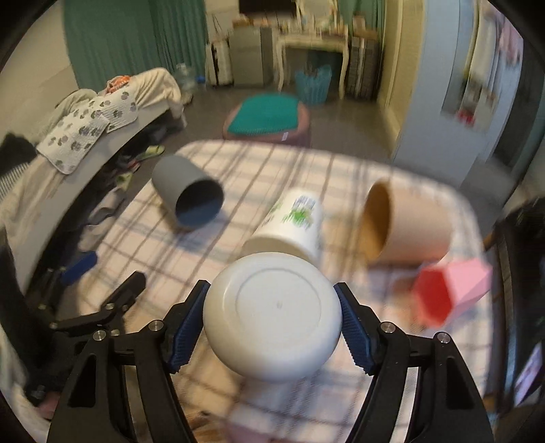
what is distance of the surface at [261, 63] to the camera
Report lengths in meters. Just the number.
1.862
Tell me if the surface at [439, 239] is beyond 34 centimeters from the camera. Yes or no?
no
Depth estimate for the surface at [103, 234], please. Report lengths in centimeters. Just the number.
87.6
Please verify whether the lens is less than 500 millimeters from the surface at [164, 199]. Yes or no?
yes
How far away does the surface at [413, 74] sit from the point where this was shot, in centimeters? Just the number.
73.6
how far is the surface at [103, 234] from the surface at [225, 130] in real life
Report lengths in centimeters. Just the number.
92.8
